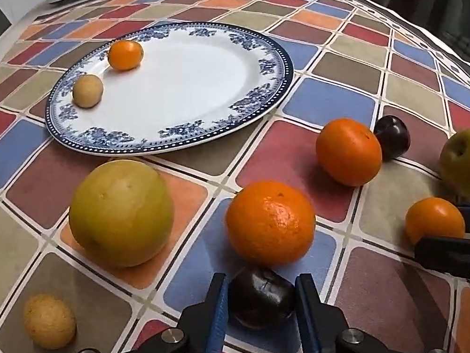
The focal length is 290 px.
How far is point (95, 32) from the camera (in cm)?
30.5
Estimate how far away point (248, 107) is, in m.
0.190
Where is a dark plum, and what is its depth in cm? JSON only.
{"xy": [262, 296], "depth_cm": 11.0}
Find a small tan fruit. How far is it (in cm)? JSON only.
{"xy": [88, 90], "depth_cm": 18.4}
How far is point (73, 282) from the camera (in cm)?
12.3
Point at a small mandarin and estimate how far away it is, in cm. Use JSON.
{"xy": [125, 55], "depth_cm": 21.5}
